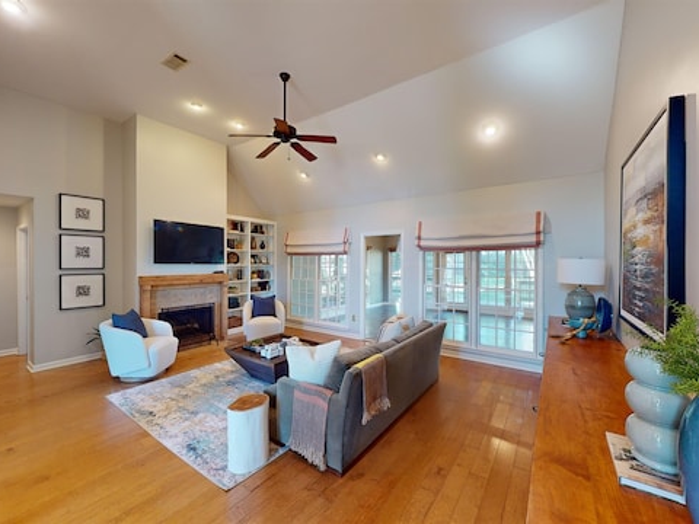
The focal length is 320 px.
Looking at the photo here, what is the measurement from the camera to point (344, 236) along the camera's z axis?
6230mm

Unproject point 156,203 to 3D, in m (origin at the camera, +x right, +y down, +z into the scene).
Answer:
(-3.01, -0.92, 4.89)

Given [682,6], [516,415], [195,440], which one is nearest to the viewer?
[682,6]

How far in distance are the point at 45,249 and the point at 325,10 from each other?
182 inches

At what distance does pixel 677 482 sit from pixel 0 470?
3754mm

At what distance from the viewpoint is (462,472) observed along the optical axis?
2.33 metres

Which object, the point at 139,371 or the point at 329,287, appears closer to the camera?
the point at 139,371

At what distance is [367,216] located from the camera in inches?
237

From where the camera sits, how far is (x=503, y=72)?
331cm

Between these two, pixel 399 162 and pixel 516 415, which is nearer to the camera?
pixel 516 415

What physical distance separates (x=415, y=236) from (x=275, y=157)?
286cm

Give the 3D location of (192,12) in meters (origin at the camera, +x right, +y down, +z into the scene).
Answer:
(-1.39, -2.21, 2.78)

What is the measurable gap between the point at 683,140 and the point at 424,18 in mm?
2170

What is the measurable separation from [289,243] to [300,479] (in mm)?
5313

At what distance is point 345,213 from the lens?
6.31 meters

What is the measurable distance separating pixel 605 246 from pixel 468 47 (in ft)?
9.36

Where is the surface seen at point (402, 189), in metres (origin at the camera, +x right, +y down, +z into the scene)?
(0.89, -1.21, 5.37)

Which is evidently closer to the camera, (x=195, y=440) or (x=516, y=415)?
(x=195, y=440)

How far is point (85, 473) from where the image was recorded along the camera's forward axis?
2196 millimetres

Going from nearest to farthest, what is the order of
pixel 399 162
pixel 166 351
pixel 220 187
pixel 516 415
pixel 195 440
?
pixel 195 440
pixel 516 415
pixel 166 351
pixel 399 162
pixel 220 187

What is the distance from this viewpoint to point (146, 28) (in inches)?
117

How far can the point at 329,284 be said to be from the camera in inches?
266

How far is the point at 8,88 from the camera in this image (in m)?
3.90
